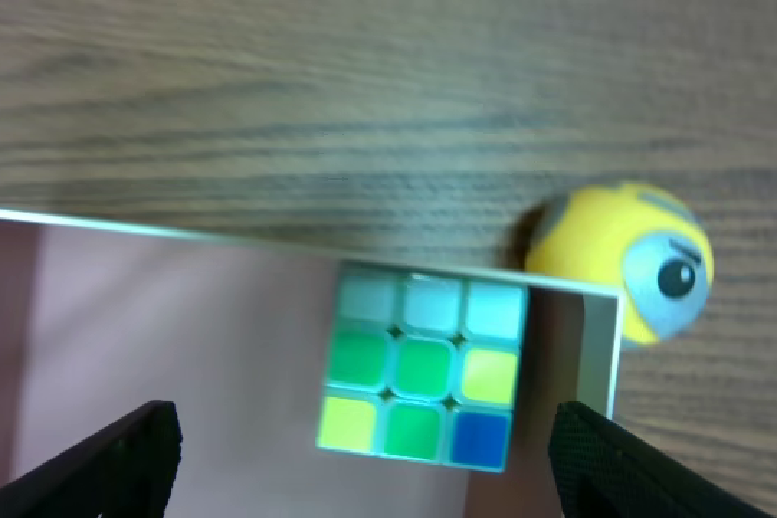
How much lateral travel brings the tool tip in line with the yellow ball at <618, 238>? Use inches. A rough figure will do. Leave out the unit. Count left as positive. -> -3
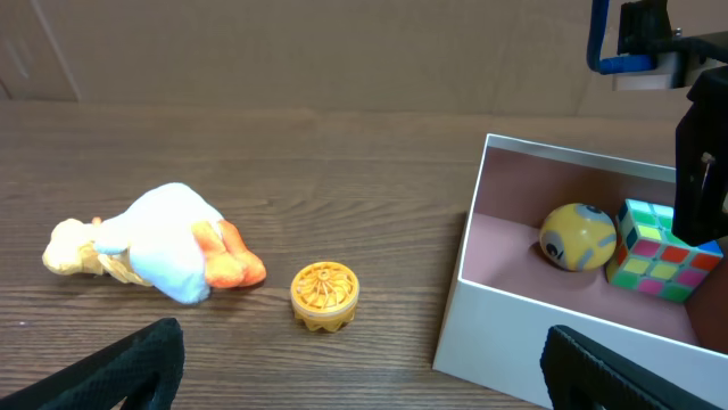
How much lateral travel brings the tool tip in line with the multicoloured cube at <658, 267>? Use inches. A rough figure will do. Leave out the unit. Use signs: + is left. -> -9
